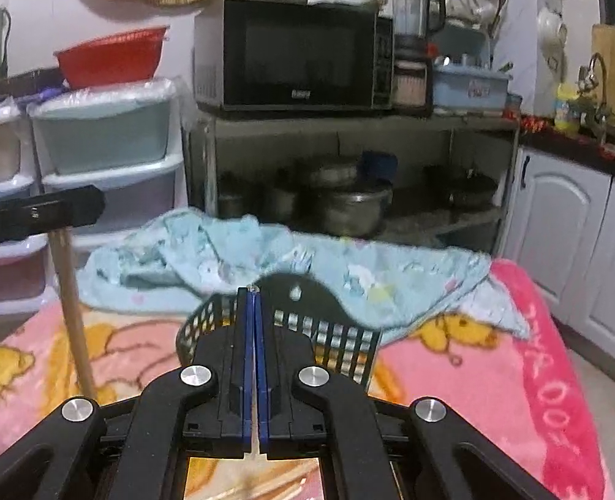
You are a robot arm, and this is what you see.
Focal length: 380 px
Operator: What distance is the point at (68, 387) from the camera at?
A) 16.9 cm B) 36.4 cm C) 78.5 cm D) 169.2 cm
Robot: B
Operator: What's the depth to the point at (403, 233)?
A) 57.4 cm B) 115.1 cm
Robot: B
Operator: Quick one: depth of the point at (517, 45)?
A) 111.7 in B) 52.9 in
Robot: B
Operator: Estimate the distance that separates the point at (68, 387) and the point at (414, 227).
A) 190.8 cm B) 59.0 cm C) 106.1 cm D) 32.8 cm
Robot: C
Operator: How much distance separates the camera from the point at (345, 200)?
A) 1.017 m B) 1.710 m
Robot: A
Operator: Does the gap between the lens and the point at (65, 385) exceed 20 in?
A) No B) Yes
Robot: A
